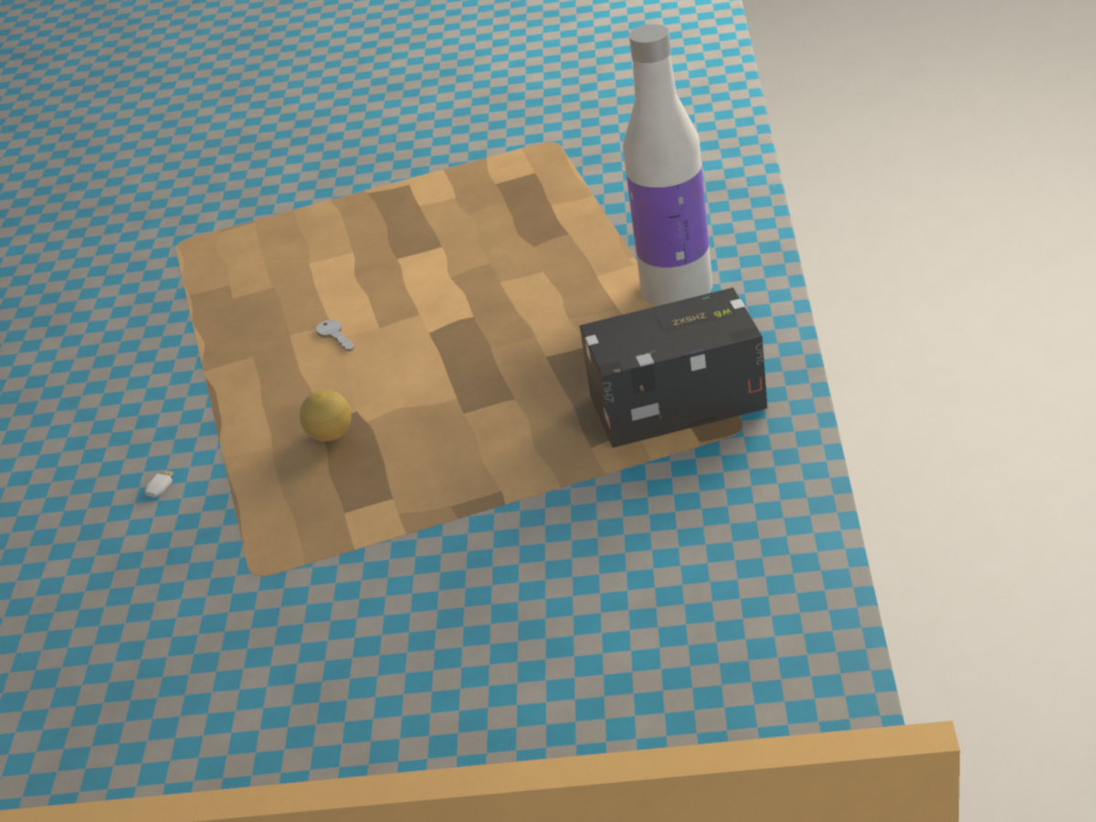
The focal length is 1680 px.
Can you tell how far the ball near <325, 416> is from the camera?
a: 2.64m
b: 1.27m

b: 1.27m

Depth of the point at <16, 371> from the viewer?
a: 0.46m
b: 1.44m
c: 0.81m

b: 1.44m

Along the viewing direction, how far away is the key near <334, 332>?
a: 2.25m
b: 0.55m
c: 1.41m
d: 0.88m

c: 1.41m

Find the distance between the plug near <159, 484> and the camera.
a: 5.80m
b: 0.60m
c: 2.72m
d: 1.28m

d: 1.28m

what is distance between the plug near <159, 484> and the ball near <325, 416>
a: 0.14m
b: 0.06m

a: 0.14m

For this image, determine the depth of the point at <611, 411>.
a: 2.20m
b: 1.22m

b: 1.22m

